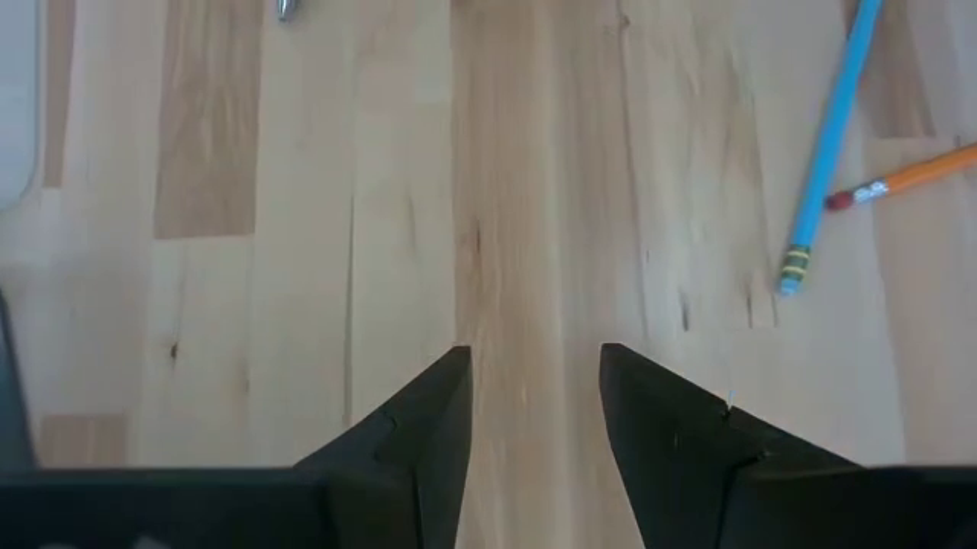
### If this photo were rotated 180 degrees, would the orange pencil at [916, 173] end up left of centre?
yes

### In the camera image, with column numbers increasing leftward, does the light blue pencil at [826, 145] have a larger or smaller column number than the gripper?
smaller

